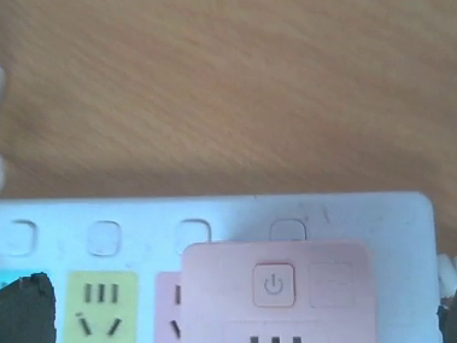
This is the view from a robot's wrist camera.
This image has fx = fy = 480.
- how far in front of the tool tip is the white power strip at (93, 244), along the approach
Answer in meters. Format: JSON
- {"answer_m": 0.100}
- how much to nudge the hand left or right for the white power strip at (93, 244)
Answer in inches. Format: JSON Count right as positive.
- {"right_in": -2.8}
